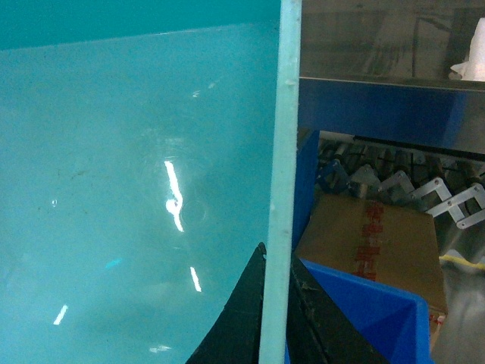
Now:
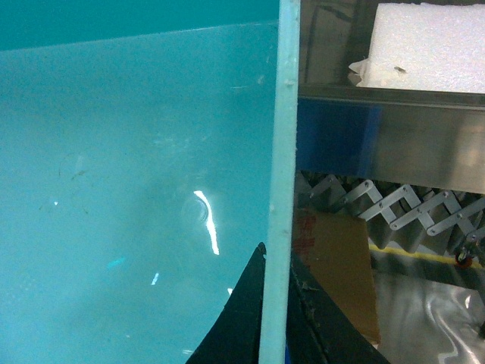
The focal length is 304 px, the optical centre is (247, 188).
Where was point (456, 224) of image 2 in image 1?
out of view
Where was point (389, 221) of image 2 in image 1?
[457, 220]
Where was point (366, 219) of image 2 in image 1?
[433, 215]
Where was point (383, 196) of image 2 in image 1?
[452, 195]
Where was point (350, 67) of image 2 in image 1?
[452, 68]
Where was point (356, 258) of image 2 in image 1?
[423, 246]
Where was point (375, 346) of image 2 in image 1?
[441, 318]
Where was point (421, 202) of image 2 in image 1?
out of view
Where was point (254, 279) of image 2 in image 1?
on the gripper
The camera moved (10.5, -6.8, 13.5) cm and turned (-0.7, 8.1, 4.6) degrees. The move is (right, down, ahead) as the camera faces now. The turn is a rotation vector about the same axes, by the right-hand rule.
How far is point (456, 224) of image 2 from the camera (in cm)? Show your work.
Same point in image 1: out of view, so can't triangulate
Depth by eye ≈ 91.7 cm
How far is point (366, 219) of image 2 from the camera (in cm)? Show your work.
Same point in image 1: (433, 215)
Lens distortion: small
Without the rotation = (433, 215) rotated by (0.7, -8.1, -4.6) degrees = (379, 197)
Shift in y = 197 - 219 = -22 px
Pixels from centre = 197 - 188 = 9 px
Depth = (focal length * move down - pixels from centre * move ahead) / shift = (304 * (-6.8) - 9 * 13.5) / (-22) = (-2067.2 - 121.5) / (-22) = -2188.7 / (-22) = 99.5 cm
